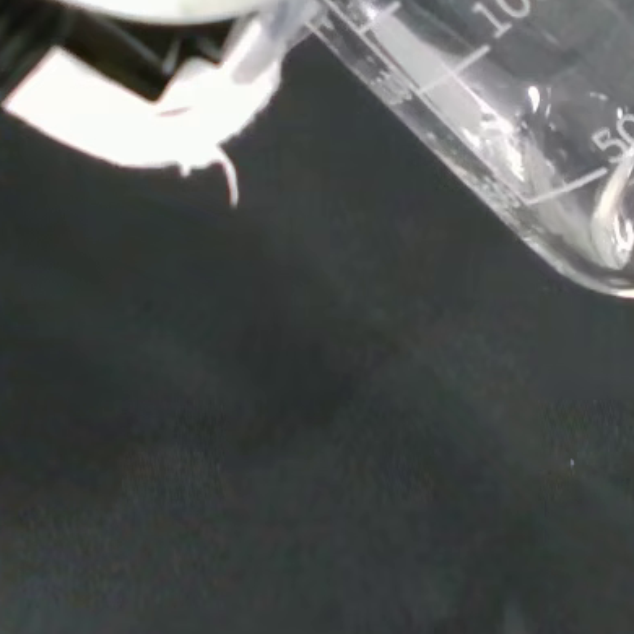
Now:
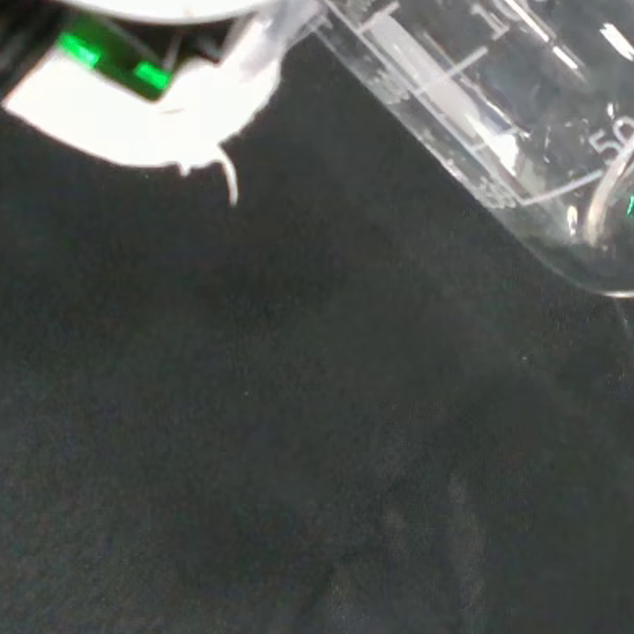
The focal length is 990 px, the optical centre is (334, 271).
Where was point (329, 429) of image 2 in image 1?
[352, 565]
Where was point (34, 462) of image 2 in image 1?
[27, 630]
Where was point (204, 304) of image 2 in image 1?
[199, 436]
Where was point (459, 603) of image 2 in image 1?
out of view
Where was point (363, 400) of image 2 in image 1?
[388, 528]
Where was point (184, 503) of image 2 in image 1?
out of view
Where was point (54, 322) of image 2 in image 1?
[41, 472]
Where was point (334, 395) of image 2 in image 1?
[354, 525]
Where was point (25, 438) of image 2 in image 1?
[15, 603]
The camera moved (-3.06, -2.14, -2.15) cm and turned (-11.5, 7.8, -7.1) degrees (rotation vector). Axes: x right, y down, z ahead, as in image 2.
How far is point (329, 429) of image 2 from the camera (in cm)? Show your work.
Match in image 1: (352, 565)
Lens distortion: small
Corrected for the turn = (352, 565) rotated by (11.5, -7.8, 7.1) degrees = (195, 352)
Disparity in x = 195 − 329 = -134 px
Pixels from centre = 195 − 334 = -139 px
Depth = (focal length × move right − pixels from centre × move ahead) ÷ disparity = (990 × (-3.06) − (-139) × (-2.15)) ÷ (-134) = (-3029.4 − 298.85) ÷ (-134) = -3328.25 ÷ (-134) = 24.8 cm
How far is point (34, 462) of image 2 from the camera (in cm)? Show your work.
Match in image 1: (27, 630)
Lens distortion: small
Corrected for the turn = (27, 630) rotated by (11.5, -7.8, 7.1) degrees = (-140, 383)
Disparity in x = -140 − 34 = -174 px
Pixels from centre = -140 − 334 = -474 px
Depth = (focal length × move right − pixels from centre × move ahead) ÷ disparity = (990 × (-3.06) − (-474) × (-2.15)) ÷ (-174) = (-3029.4 − 1019.1) ÷ (-174) = -4048.5 ÷ (-174) = 23.3 cm
